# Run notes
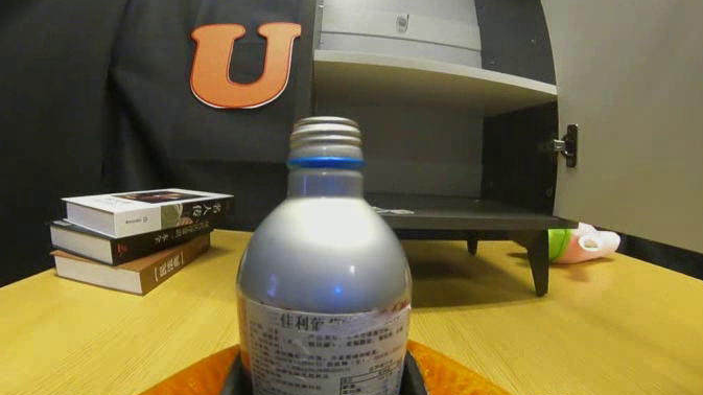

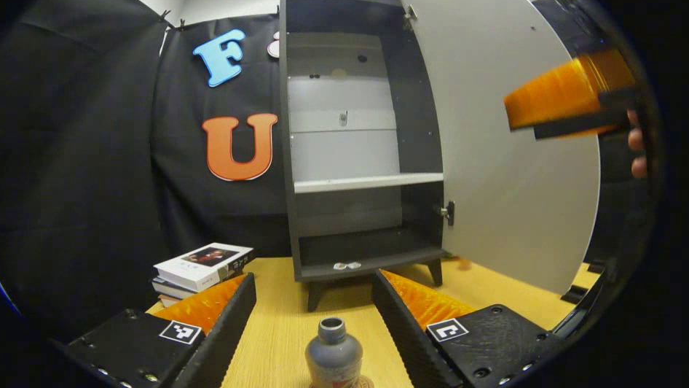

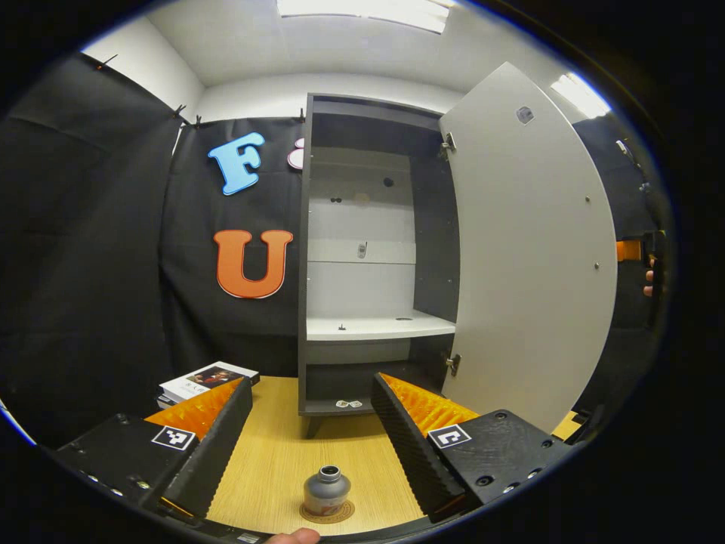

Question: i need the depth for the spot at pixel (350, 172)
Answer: Approx. 28.2 inches.

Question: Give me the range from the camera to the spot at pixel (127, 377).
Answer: Approx. 17.8 inches.

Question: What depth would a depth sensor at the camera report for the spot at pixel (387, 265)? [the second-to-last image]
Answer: Approx. 18.0 inches.

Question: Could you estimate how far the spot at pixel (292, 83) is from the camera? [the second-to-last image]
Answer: Approx. 25.3 inches.

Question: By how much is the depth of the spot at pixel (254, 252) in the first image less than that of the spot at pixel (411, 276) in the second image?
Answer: 19.8 inches.

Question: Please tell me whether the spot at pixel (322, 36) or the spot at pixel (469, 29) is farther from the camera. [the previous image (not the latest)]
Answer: The spot at pixel (322, 36).

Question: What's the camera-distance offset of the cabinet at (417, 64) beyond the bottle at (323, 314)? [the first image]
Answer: Approx. 10.0 inches.

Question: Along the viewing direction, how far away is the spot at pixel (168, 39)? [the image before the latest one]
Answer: Approx. 26.4 inches.

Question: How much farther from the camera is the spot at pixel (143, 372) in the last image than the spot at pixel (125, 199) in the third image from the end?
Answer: 3.9 inches.

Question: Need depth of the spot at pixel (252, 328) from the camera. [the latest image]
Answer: Approx. 31.7 inches.

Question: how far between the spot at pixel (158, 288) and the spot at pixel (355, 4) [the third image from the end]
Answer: Approx. 27.2 inches.

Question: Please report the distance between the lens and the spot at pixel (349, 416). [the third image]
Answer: Approx. 22.6 inches.

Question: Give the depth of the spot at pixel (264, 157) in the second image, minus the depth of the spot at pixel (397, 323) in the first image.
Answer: 28.4 inches.

